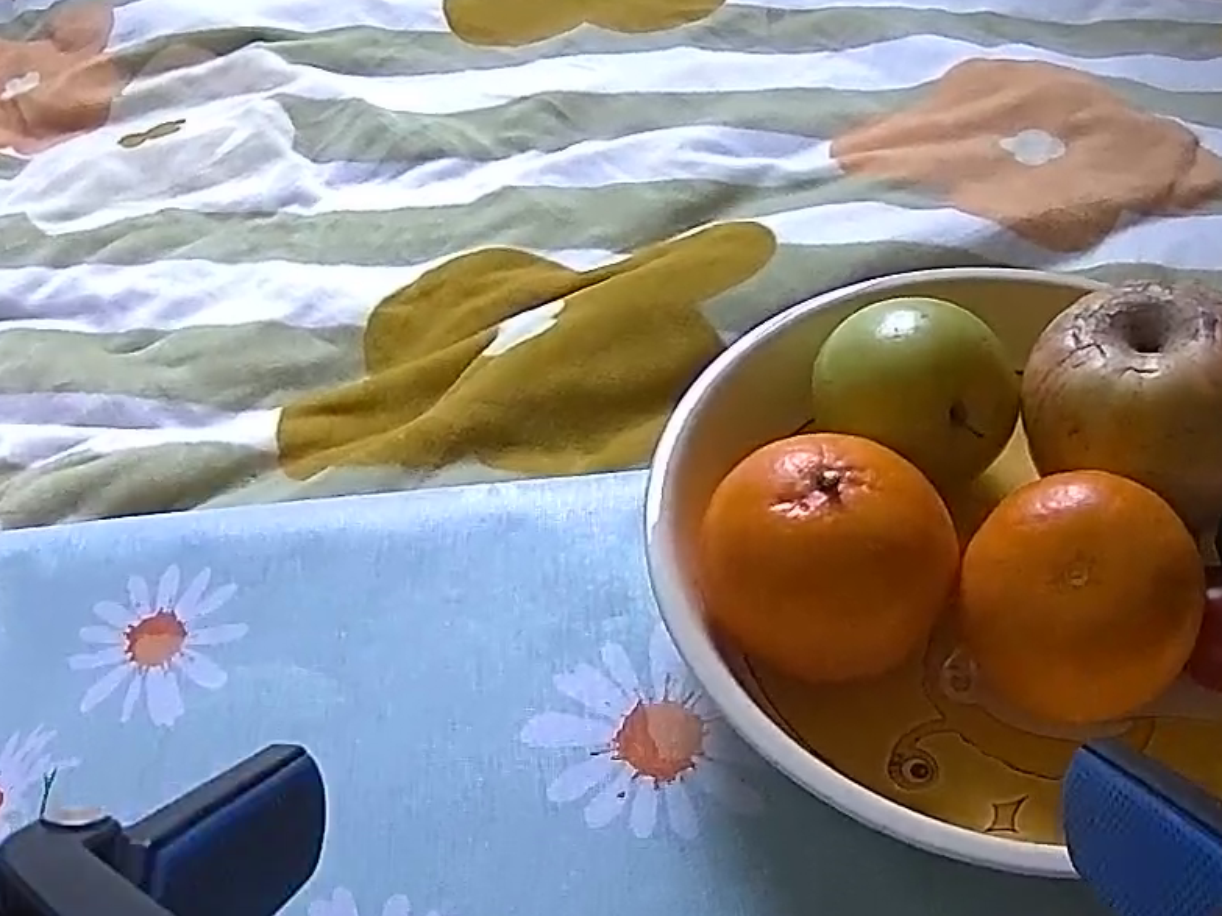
The camera is separated from the bowl by 0.266 m.
The span of the small orange fruit located at [827, 553] from edge to edge is 0.059 m.
The vector from the bowl located at [923, 757] to the small orange fruit located at [827, 553] has a length of 0.056 m.
